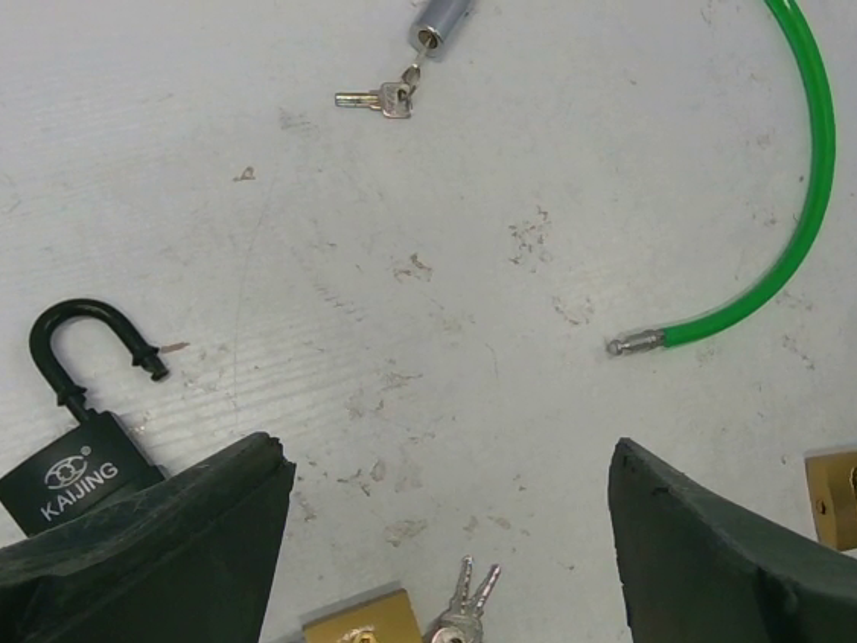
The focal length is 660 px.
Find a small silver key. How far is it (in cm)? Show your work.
Pixel: (385, 99)
Endpoints: (335, 100), (410, 100)
Size in the image = 410 − 335 = 75 px
Actual size ≈ 4.0 cm
Distance from the camera = focal length × actual size ÷ size in the image = 660 × 4.0 ÷ 75 = 35.2 cm
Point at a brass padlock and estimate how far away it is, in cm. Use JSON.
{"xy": [847, 476], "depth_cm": 39.1}
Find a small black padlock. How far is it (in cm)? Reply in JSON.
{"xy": [90, 468], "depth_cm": 26.8}
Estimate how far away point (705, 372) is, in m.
0.39
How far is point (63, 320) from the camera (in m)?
0.29
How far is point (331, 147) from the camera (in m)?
0.34
